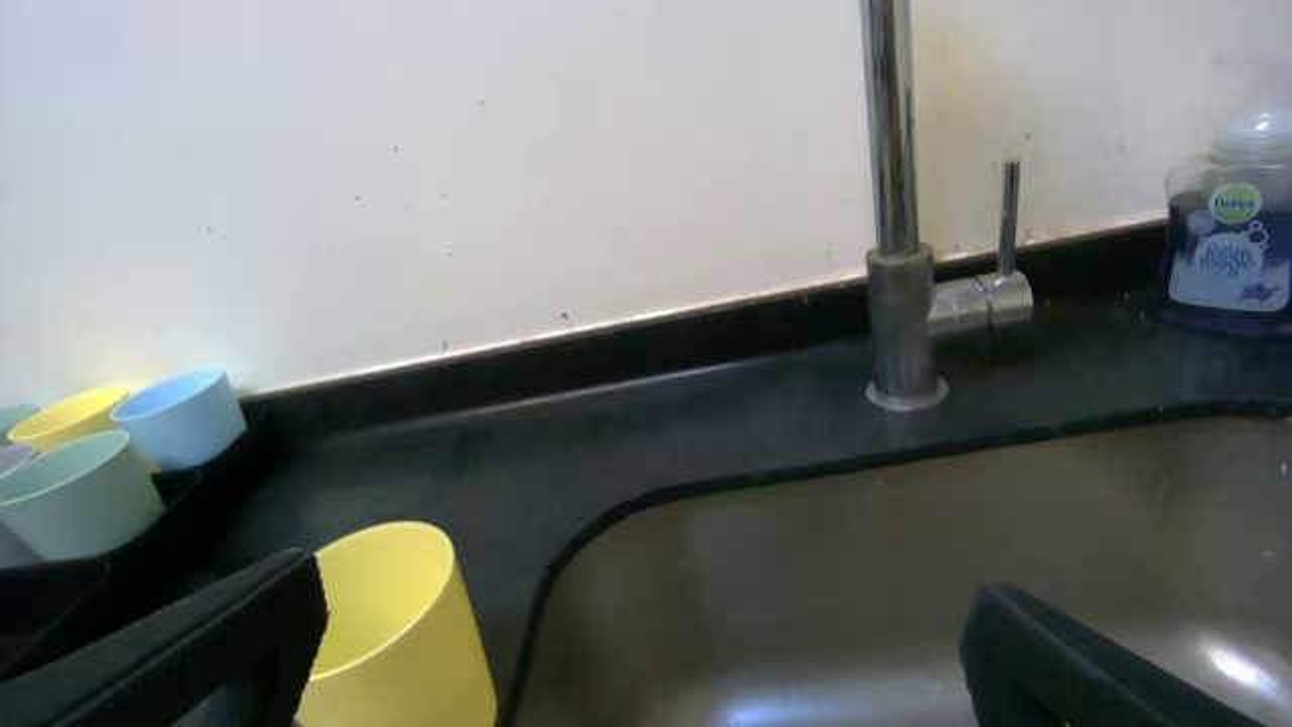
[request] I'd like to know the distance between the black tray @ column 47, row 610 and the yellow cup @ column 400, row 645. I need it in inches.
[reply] about 13.4 in
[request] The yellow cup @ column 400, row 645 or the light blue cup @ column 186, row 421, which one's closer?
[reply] the yellow cup
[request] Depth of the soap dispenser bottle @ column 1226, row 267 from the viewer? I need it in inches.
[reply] about 15.4 in
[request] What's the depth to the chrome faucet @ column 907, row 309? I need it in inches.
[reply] about 14.7 in
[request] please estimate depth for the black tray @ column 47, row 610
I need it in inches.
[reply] about 15.5 in
